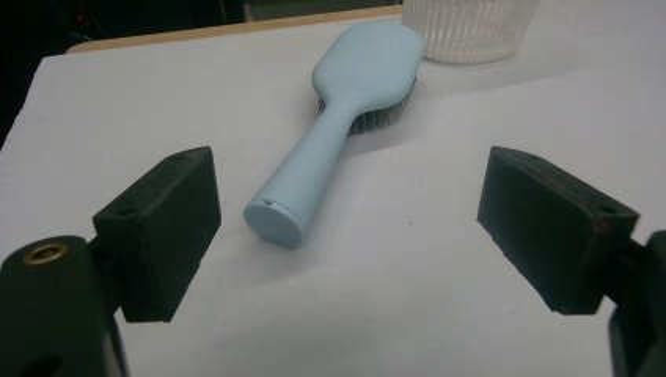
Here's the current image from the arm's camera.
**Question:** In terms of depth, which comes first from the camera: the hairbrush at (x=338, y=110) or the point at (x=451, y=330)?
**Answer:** The point at (x=451, y=330)

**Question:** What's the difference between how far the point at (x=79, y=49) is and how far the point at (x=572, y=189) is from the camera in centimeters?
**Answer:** ~30.5 cm

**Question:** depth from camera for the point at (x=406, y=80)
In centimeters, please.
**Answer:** ~23.6 cm

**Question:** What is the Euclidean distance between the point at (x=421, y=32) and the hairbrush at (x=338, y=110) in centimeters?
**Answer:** ~17.5 cm

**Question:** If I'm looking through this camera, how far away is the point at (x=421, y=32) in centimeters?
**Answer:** ~32.5 cm

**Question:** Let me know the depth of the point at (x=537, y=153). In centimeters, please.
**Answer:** ~23.3 cm

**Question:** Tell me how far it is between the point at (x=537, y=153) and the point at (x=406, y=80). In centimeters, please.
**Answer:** ~10.3 cm

